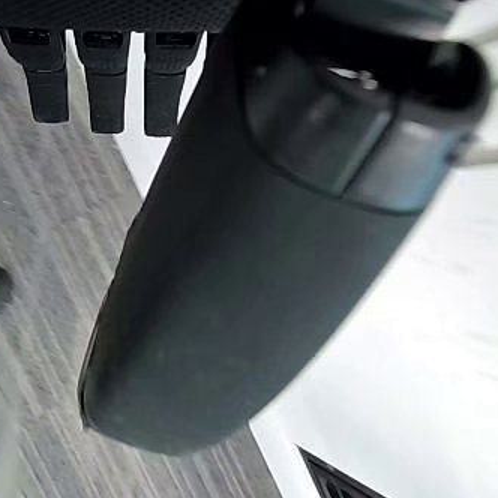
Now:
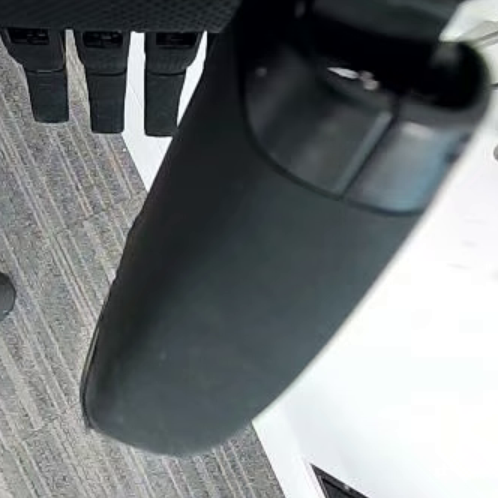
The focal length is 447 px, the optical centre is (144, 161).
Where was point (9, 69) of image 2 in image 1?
[3, 70]
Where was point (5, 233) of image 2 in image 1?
[2, 229]
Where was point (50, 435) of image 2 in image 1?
[49, 422]
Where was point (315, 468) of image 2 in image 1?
[303, 452]
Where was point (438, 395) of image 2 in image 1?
[410, 378]
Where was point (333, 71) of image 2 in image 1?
on the gripper
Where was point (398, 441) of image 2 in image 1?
[375, 421]
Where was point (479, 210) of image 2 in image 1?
[443, 210]
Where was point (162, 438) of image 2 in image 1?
on the gripper
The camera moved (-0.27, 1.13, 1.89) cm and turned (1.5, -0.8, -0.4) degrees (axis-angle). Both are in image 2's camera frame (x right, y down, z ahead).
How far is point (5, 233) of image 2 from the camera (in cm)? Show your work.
Match in image 1: (2, 229)
Lens distortion: small
Corrected for the turn = (2, 229) rotated by (-1.5, 0.8, 0.4) degrees = (8, 240)
Shift in y = 240 - 233 = 7 px, too small to triangulate
Estimated depth ≈ 59.0 cm
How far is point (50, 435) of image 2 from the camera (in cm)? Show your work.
Match in image 1: (49, 422)
Lens distortion: small
Corrected for the turn = (49, 422) rotated by (-1.5, 0.8, 0.4) degrees = (52, 436)
Shift in x = 52 - 50 = 2 px, too small to triangulate
Estimated depth ≈ 57.6 cm
